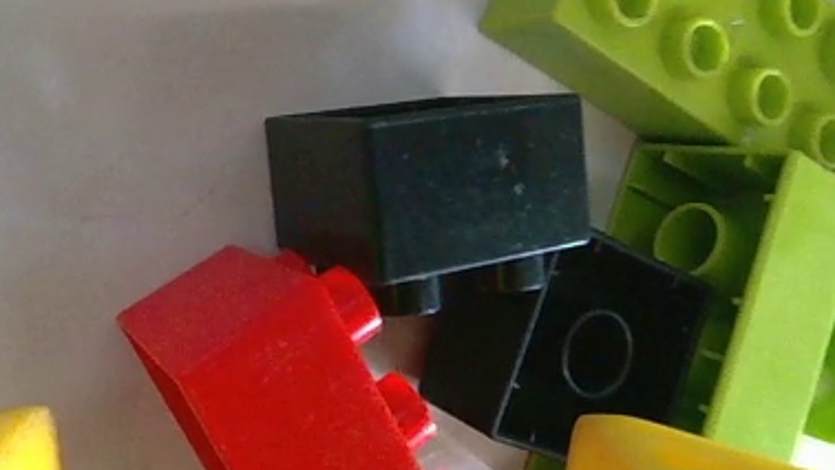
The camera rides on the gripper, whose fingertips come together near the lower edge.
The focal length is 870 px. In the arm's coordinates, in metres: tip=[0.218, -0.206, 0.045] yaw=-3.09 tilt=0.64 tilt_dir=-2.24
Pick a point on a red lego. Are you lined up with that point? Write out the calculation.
Red lego: pixel (257, 376)
Spot straight below the gripper: (310, 452)
Gap right in the picture: about -0.006 m
Gap up in the picture: about 0.008 m
Picture right, in the arm's axes = (cos(yaw), sin(yaw)) = (cos(-3.09), sin(-3.09)) = (-0.999, -0.052)
Picture up, in the arm's axes = (-sin(yaw), cos(yaw)) = (0.052, -0.999)
Move = gap right * picture right + gap up * picture up = -0.006 * (-0.999, -0.052) + 0.008 * (0.052, -0.999) = (0.006, -0.008) m
Goal = tip + move = (0.218, -0.206) + (0.006, -0.008) = (0.224, -0.214) m
Distance to move = sqrt(0.006^2 + (-0.008)^2) = 0.010 m
Lined up (within 0.02 m)? 0.010 < 0.02, so yes
